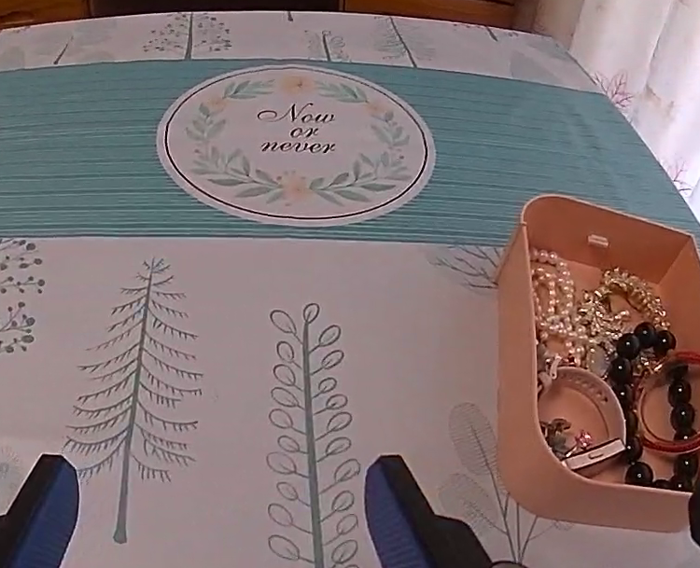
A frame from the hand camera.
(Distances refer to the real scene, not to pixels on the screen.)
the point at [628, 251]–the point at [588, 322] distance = 6.7 cm.
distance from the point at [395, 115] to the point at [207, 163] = 16.1 cm.
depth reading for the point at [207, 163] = 38.4 cm.
